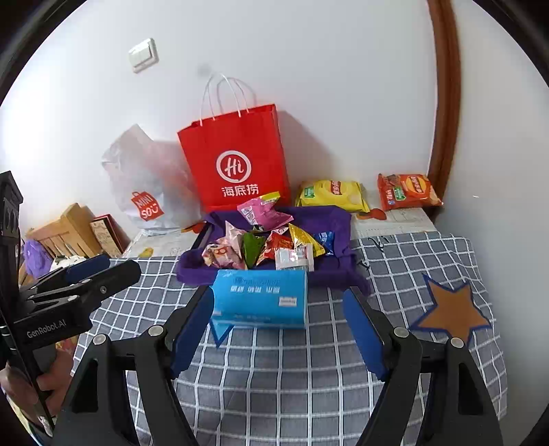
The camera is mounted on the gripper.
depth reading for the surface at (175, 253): 499 millimetres
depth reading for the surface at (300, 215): 511 millimetres
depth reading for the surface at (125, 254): 528 millimetres
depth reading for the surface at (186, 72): 383 millimetres
